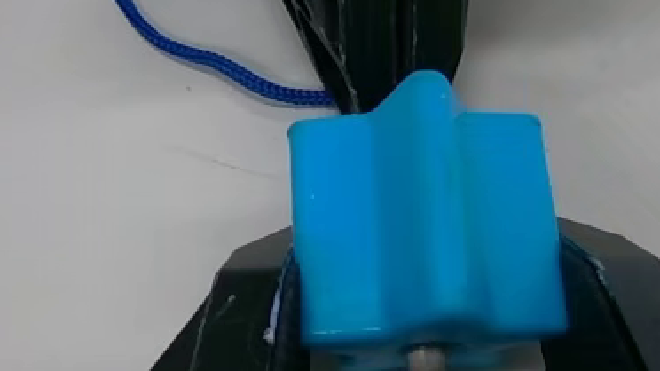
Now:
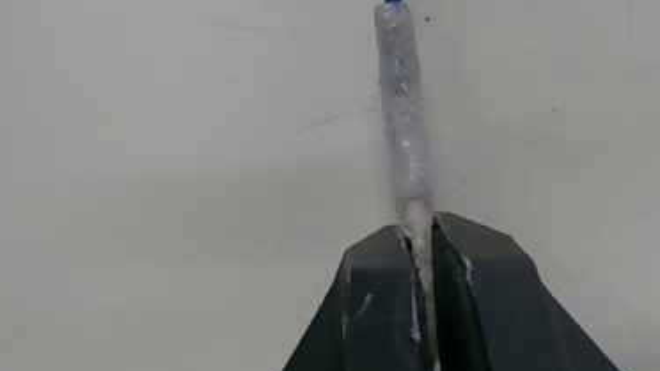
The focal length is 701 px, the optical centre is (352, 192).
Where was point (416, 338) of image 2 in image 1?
on the gripper
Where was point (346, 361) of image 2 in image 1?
on the gripper
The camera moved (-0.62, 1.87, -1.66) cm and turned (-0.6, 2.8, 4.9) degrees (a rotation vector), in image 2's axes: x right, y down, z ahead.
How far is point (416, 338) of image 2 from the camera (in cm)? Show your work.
Same point in image 1: it moves with the camera, so can't triangulate
Depth ≈ 6.9 cm
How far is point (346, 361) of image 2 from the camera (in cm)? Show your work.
Same point in image 1: it moves with the camera, so can't triangulate
Depth ≈ 6.7 cm
